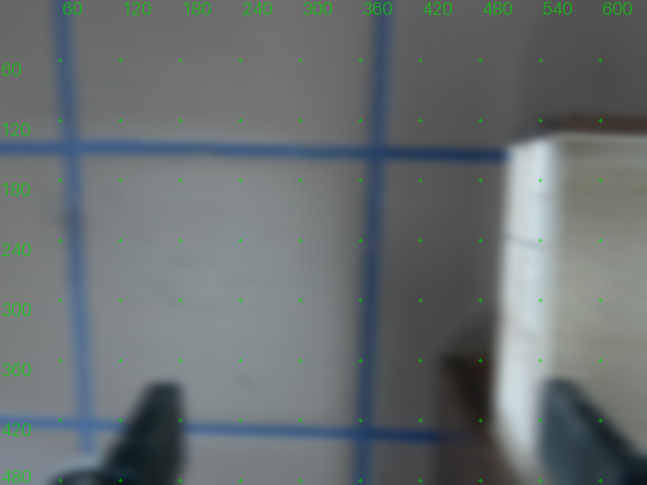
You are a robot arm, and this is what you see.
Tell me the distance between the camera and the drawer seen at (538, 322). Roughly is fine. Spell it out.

twelve inches

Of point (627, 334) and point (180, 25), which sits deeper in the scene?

point (180, 25)

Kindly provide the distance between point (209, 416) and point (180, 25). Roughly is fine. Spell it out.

thirteen inches

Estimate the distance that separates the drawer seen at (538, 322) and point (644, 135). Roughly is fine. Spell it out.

four inches

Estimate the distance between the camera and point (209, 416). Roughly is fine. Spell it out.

twenty inches

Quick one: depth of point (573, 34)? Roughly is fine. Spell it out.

eighteen inches

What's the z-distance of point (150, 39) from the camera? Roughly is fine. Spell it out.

eighteen inches

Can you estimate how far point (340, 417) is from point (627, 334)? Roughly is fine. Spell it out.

ten inches

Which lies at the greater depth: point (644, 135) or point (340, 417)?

point (340, 417)

